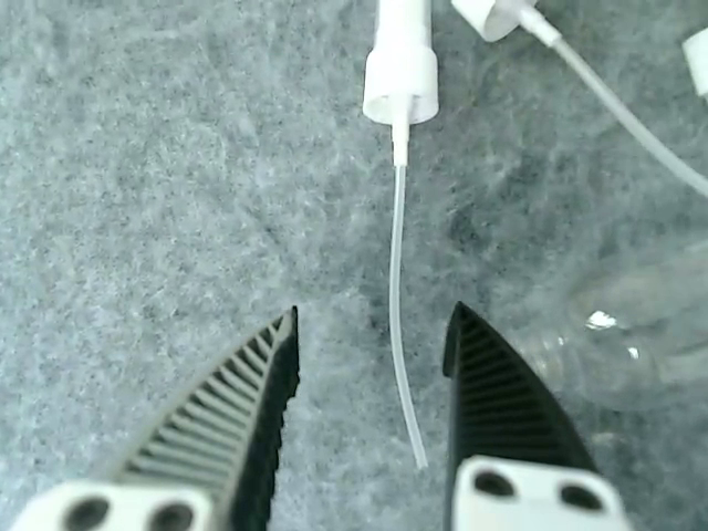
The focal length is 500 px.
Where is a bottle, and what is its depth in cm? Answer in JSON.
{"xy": [625, 343], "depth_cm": 14.6}
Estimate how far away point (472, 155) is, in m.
0.148
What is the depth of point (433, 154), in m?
0.148
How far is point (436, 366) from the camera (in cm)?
14.9
